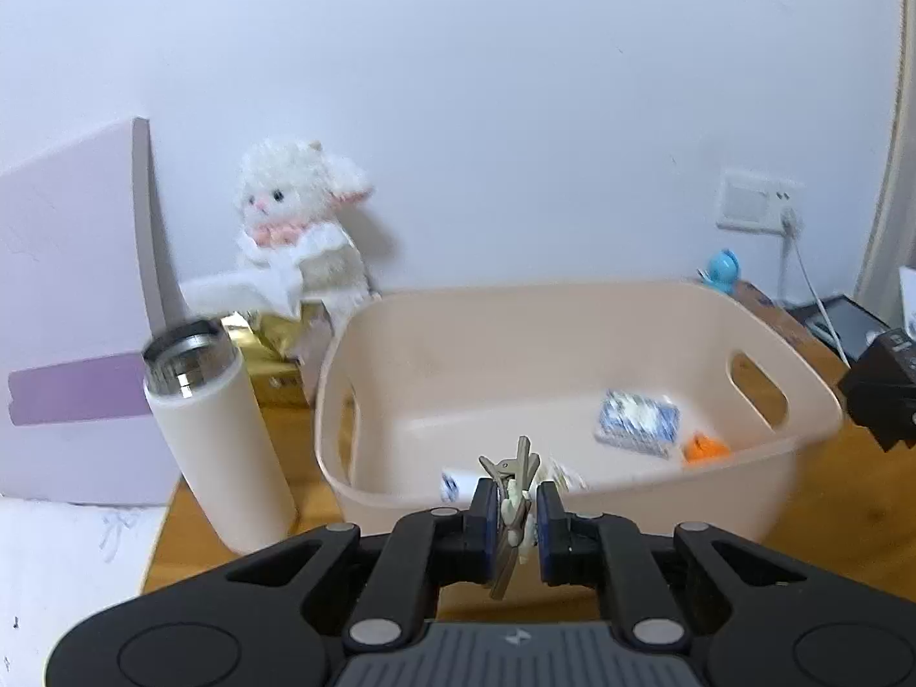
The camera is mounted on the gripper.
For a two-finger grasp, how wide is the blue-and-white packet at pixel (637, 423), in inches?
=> 2.6 inches wide.
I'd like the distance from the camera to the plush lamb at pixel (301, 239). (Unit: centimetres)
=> Somewhere near 43.7 centimetres.
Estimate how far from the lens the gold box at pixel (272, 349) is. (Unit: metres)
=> About 0.399 metres from the camera.
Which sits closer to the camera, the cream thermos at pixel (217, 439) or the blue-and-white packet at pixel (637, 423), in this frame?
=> That's the cream thermos.
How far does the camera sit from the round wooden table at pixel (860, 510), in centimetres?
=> 32.1 centimetres or so.
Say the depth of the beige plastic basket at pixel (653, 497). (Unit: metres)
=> Roughly 0.206 metres from the viewpoint.
